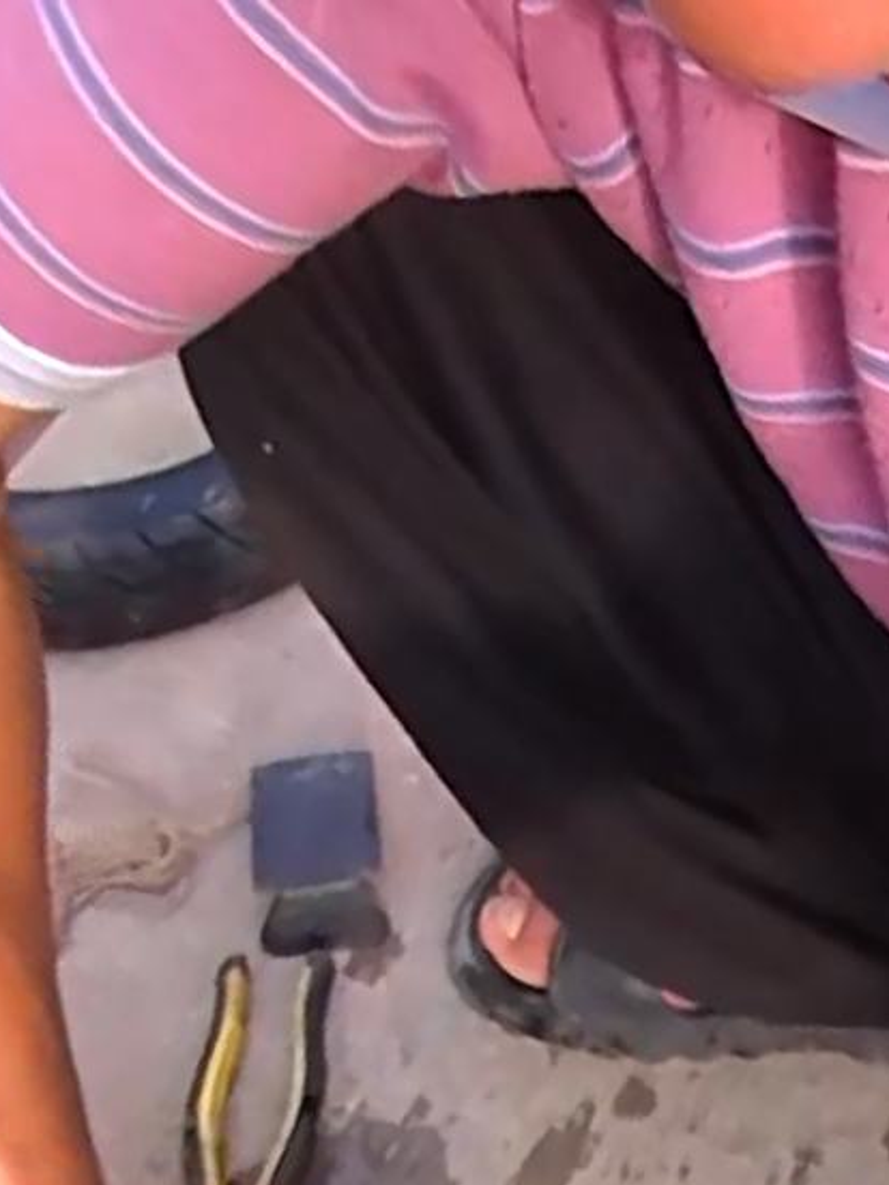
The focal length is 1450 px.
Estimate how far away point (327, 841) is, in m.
0.676
